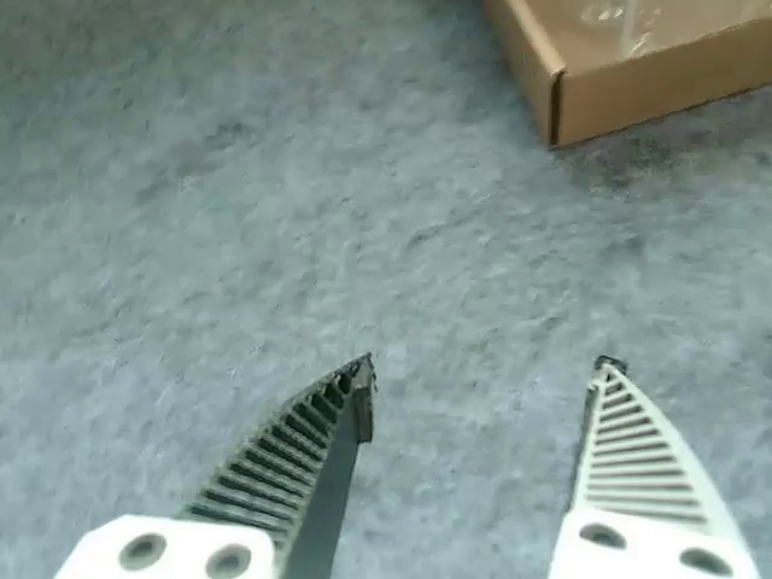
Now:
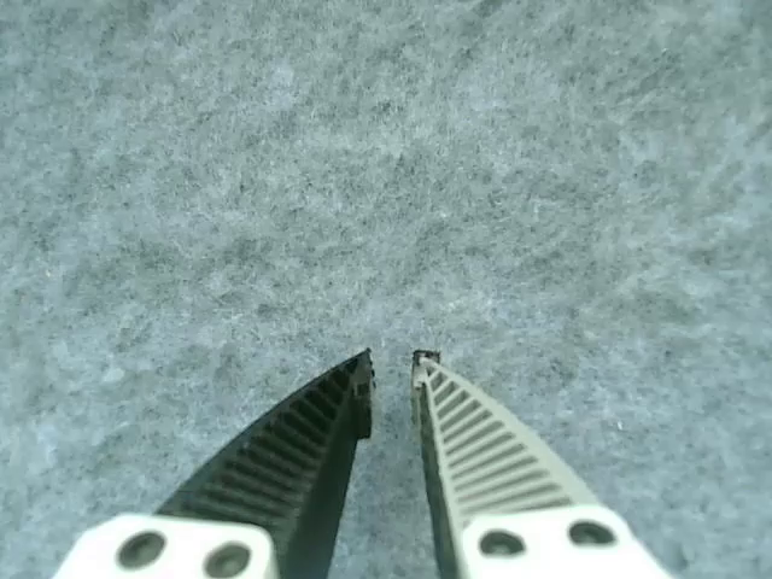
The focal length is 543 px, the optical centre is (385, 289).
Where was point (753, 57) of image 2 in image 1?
[751, 381]
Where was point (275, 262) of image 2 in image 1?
[379, 497]
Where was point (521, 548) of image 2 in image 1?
on the gripper
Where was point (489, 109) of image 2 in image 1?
[551, 396]
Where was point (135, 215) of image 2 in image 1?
hidden
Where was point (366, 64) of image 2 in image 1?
[459, 353]
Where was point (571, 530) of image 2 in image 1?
on the gripper
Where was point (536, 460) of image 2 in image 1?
on the gripper
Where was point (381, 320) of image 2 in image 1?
[462, 559]
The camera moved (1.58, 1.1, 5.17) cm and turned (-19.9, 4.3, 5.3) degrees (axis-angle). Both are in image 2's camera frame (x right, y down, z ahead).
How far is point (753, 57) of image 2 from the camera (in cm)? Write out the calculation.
Same point in image 1: (751, 381)
Lens distortion: small
Without the rotation = (751, 381) rotated by (19.9, -4.3, -5.3) degrees = (696, 159)
Parallax in y = 159 - 57 = 102 px
Pixels from centre = 159 - 289 = -130 px
Depth = (focal length * move down - pixels from centre * move ahead) / parallax = (543 * 1.1 - (-130) * 5.17) / 102 = (597.3 - (-672.1)) / 102 = 1269.4 / 102 = 12.4 cm
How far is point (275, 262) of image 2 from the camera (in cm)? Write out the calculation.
Same point in image 1: (379, 497)
Lens distortion: small
Without the rotation = (379, 497) rotated by (19.9, -4.3, -5.3) degrees = (349, 301)
Parallax in x = 349 - 275 = 74 px
Pixels from centre = 349 - 385 = -36 px
Depth = (focal length * move right - pixels from centre * move ahead) / parallax = (543 * 1.58 - (-36) * 5.17) / 74 = (857.94 - (-186.12)) / 74 = 1044.06 / 74 = 14.1 cm
